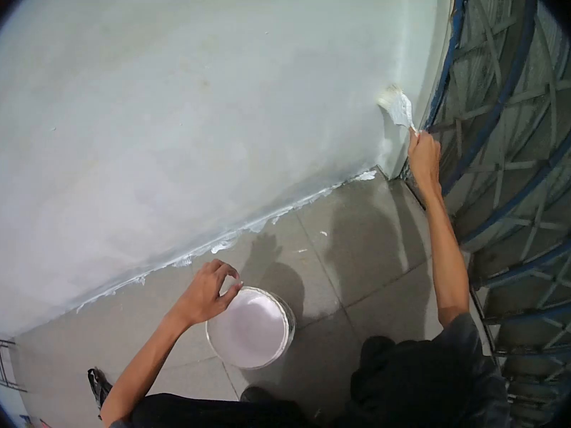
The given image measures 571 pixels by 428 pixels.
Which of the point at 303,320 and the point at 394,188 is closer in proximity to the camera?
the point at 303,320

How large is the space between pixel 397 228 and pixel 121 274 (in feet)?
3.275

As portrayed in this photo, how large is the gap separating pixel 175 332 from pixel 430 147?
52.8cm

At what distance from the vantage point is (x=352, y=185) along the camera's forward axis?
0.727m

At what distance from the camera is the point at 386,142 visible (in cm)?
61.1

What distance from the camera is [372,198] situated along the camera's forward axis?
688 millimetres

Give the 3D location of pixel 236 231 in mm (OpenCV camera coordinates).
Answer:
(-164, 59, 724)

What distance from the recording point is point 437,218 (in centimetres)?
31.6

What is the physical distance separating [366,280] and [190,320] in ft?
1.592

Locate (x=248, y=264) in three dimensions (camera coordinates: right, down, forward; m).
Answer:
(-0.113, 0.156, 0.662)

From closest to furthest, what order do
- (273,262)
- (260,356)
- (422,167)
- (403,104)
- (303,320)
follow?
(422,167)
(403,104)
(260,356)
(303,320)
(273,262)

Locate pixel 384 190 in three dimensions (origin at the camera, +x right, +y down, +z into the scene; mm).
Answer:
(337, -80, 696)

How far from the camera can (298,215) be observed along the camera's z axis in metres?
0.711

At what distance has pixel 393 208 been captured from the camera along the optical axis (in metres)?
0.660

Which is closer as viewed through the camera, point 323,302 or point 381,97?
point 381,97

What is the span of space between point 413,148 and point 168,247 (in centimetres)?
70.4

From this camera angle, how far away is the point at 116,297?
67.2 cm

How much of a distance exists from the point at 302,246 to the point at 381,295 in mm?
280

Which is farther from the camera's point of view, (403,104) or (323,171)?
(323,171)

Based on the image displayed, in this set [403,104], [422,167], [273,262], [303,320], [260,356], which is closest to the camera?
[422,167]

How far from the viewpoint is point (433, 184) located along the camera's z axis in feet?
1.072

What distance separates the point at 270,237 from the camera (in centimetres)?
69.1

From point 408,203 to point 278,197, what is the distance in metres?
0.436
